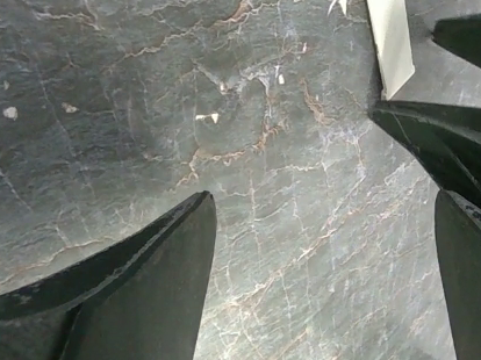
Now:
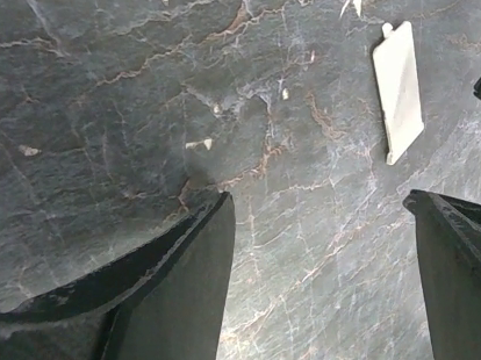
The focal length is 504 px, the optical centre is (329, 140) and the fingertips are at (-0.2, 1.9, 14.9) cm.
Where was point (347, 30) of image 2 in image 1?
[335, 26]
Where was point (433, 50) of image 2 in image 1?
[414, 50]
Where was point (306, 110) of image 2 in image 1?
[299, 96]
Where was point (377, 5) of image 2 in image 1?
[360, 5]
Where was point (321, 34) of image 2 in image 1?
[311, 28]
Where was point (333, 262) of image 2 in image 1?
[326, 244]
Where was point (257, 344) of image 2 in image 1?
[257, 316]
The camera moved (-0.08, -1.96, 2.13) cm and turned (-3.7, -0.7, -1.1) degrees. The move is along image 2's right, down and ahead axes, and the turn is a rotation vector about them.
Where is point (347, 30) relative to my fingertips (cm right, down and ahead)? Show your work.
Same point in image 1: (335, 26)
Lens distortion: small
With the camera's turn undone = (335, 26) rotated by (3.7, 0.7, 1.1) degrees = (344, -9)
Shift in y = -9 - 30 = -39 px
Pixels from centre = -9 - 140 = -149 px
Depth = (focal length * move down - pixels from centre * move ahead) / shift = (504 * (-1.96) - (-149) * 2.13) / (-39) = (-987.84 - (-317.37)) / (-39) = -670.47 / (-39) = 17.2 cm
Right of the camera = (x - centre x) * depth / focal length = (347 - 329) * 17.2 / 504 = 0.6 cm
Down from the camera = (y - centre y) * depth / focal length = (30 - 140) * 17.2 / 504 = -3.8 cm
From the fingertips = (right, down, depth) - fingertips = (0.6, -3.8, 17.2) - (-0.2, 1.9, 14.9) = (0.8, -5.7, 2.3) cm
Between the fingers? no
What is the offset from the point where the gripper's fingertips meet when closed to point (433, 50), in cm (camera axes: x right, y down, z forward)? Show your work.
Same point in image 1: (414, 50)
Lens distortion: small
With the camera's turn undone = (414, 50) rotated by (3.7, 0.7, 1.1) degrees = (424, 17)
Shift in y = 17 - 50 = -33 px
Pixels from centre = 17 - 140 = -123 px
Depth = (focal length * move down - pixels from centre * move ahead) / shift = (504 * (-1.96) - (-123) * 2.13) / (-33) = (-987.84 - (-261.99)) / (-33) = -725.85 / (-33) = 22.0 cm
Right of the camera = (x - centre x) * depth / focal length = (433 - 329) * 22.0 / 504 = 4.5 cm
Down from the camera = (y - centre y) * depth / focal length = (50 - 140) * 22.0 / 504 = -3.9 cm
From the fingertips = (right, down, depth) - fingertips = (4.5, -3.9, 22.0) - (-0.2, 1.9, 14.9) = (4.7, -5.8, 7.1) cm
Between the fingers? no
